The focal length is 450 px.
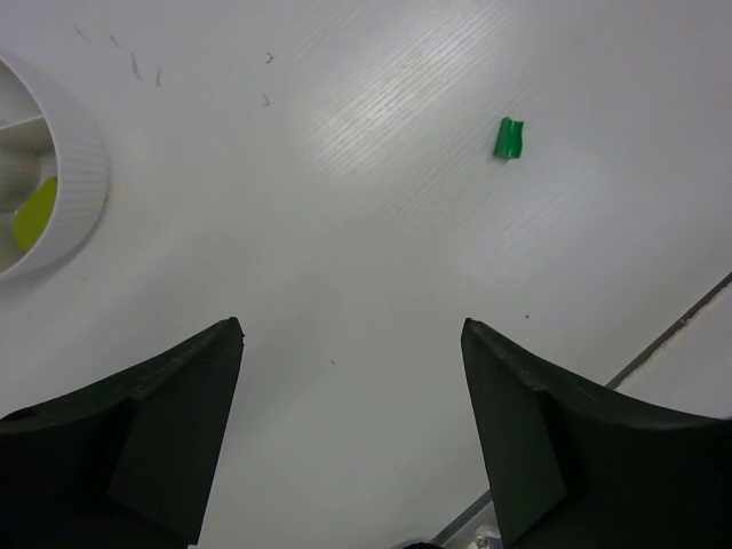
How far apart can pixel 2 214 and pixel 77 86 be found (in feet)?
0.345

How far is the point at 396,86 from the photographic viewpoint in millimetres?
357

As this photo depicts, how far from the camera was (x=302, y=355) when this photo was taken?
0.384 metres

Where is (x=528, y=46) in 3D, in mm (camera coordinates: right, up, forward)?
(132, 190, 369)

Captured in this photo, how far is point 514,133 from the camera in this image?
0.370m

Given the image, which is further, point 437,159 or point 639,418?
point 437,159

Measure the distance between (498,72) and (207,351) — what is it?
34.6 cm

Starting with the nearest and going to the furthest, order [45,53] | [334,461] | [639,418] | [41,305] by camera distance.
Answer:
[639,418], [45,53], [41,305], [334,461]

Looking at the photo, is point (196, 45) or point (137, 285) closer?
point (196, 45)

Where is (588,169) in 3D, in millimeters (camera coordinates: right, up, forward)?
(195, 94, 398)

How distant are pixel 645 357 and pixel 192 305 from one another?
1.409ft

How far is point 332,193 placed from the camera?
0.364 metres

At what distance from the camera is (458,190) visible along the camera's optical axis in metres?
0.381

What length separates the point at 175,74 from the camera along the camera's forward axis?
32.9cm

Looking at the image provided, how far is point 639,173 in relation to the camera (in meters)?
0.407

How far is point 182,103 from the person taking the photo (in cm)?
33.4

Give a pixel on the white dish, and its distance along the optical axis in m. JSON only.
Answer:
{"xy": [86, 172], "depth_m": 0.278}

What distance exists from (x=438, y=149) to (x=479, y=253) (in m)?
0.097
